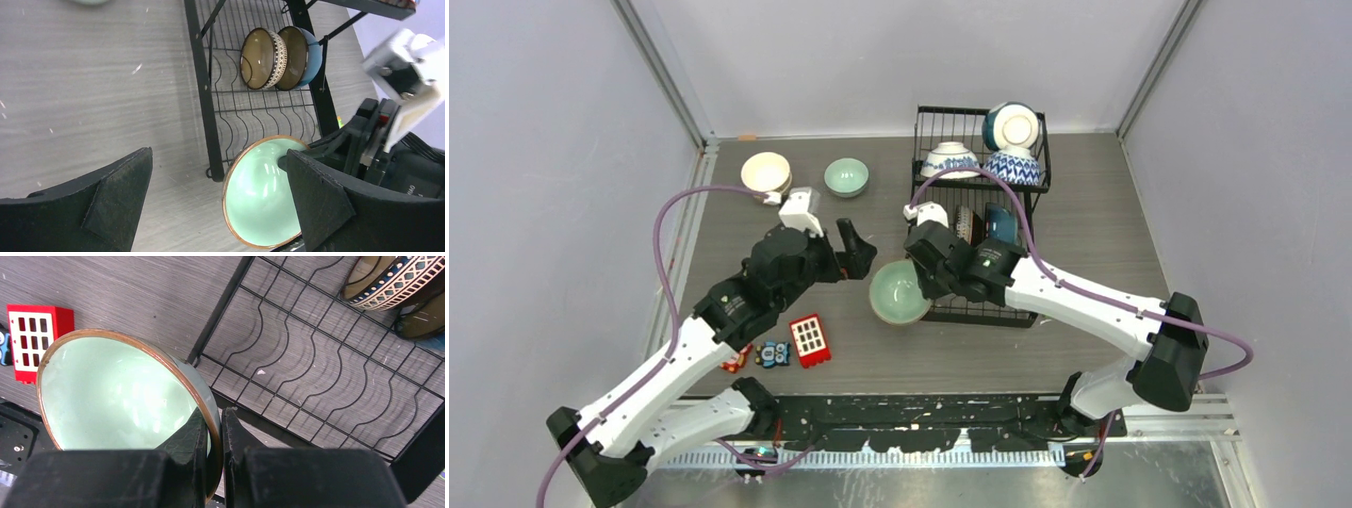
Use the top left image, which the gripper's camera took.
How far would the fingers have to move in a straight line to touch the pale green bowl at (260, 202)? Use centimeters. About 14.1 cm.
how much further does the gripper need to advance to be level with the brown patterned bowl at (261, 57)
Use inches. 12.1 in or so.
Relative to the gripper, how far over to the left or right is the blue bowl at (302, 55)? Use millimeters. I'd say 144 mm right.
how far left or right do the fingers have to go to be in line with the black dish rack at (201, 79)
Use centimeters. From here, 3.2 cm left.
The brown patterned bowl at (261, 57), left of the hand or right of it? Right!
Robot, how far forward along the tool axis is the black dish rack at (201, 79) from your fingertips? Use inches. About 8.9 in.
